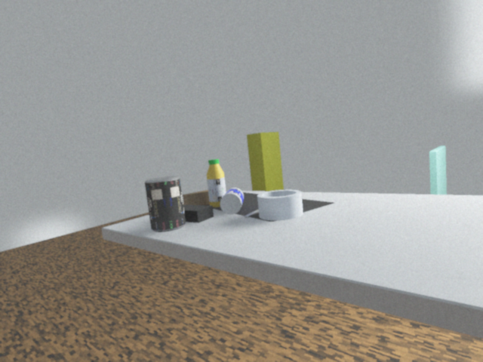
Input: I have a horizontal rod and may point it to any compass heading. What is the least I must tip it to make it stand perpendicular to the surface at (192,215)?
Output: 0 degrees
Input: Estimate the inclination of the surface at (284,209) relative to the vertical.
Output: 0 degrees
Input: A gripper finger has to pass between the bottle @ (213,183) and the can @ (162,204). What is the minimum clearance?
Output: 161mm
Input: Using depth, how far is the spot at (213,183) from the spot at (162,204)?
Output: 231mm
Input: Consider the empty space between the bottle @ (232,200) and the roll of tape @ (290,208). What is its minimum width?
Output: 52mm
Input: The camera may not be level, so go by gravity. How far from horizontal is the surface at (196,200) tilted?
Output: 90 degrees
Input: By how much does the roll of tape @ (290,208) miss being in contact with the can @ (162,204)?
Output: 164mm
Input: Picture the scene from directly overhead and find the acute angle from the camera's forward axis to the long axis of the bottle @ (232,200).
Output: 4 degrees
